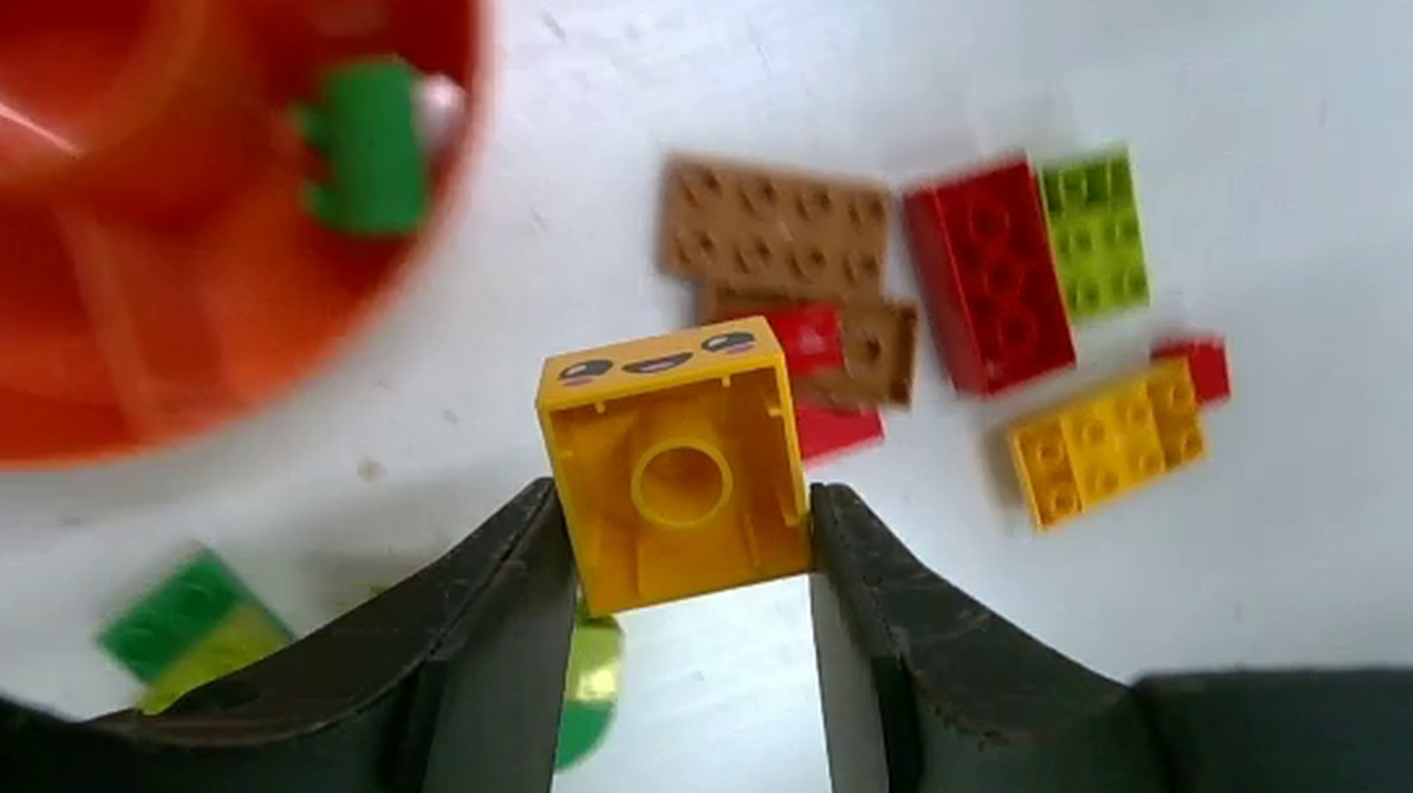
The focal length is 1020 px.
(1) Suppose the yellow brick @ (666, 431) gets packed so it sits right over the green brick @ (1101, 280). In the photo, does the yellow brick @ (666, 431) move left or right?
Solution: right
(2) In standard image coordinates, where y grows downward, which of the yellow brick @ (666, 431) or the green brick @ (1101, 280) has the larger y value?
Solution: the yellow brick
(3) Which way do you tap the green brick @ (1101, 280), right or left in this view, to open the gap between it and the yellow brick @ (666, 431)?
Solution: right
